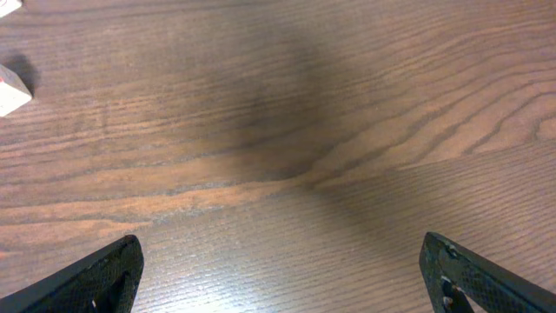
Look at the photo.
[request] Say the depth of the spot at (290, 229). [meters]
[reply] 0.233m
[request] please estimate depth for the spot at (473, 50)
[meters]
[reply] 0.283m
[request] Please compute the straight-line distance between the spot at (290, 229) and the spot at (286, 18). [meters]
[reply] 0.200m
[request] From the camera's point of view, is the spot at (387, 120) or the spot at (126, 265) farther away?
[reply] the spot at (387, 120)
